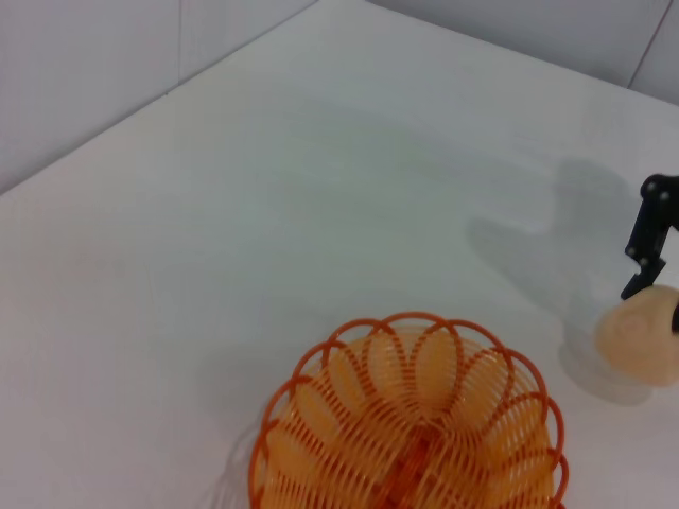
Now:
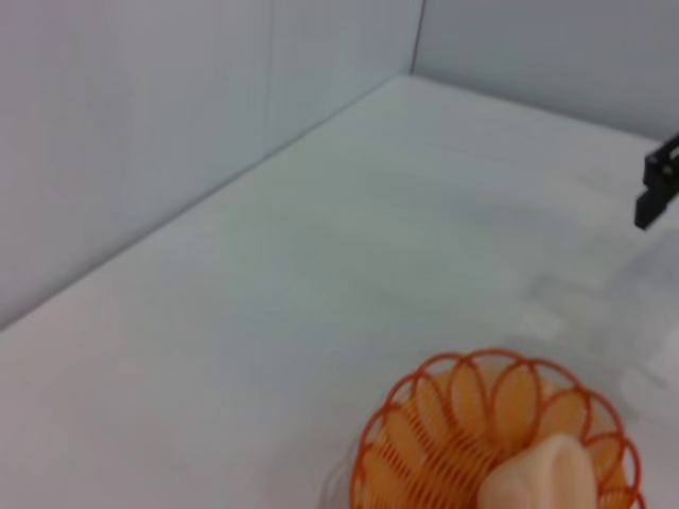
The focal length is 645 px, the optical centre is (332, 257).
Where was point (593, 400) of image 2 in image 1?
[514, 360]
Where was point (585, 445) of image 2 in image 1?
[506, 407]
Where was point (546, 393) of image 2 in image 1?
[467, 355]
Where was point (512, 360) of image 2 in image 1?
[432, 322]
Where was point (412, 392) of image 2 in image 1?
[323, 363]
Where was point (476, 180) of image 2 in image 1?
[404, 117]
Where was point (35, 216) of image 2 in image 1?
out of view
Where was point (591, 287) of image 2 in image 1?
[517, 233]
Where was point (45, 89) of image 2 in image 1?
out of view
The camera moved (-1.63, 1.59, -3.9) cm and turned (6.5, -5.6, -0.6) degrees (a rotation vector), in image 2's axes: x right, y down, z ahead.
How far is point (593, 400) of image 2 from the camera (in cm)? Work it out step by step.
Same point in image 1: (514, 360)
Lens distortion: small
Corrected for the turn = (514, 360) rotated by (-6.5, 5.6, 0.6) degrees = (588, 444)
Disparity in y = 444 − 400 = 44 px
Pixels from centre = 444 − 257 = 187 px
Depth = (focal length × move down − pixels from centre × move ahead) ÷ disparity = (645 × 1.59 − 187 × (-3.9)) ÷ 44 = (1025.55 − (-729.3)) ÷ 44 = 1754.85 ÷ 44 = 39.9 cm
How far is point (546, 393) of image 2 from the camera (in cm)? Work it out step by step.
Same point in image 1: (467, 355)
Lens distortion: small
Corrected for the turn = (467, 355) rotated by (-6.5, 5.6, 0.6) degrees = (537, 437)
Disparity in y = 437 − 393 = 44 px
Pixels from centre = 437 − 257 = 180 px
Depth = (focal length × move down − pixels from centre × move ahead) ÷ disparity = (645 × 1.59 − 180 × (-3.9)) ÷ 44 = (1025.55 − (-702)) ÷ 44 = 1727.55 ÷ 44 = 39.3 cm
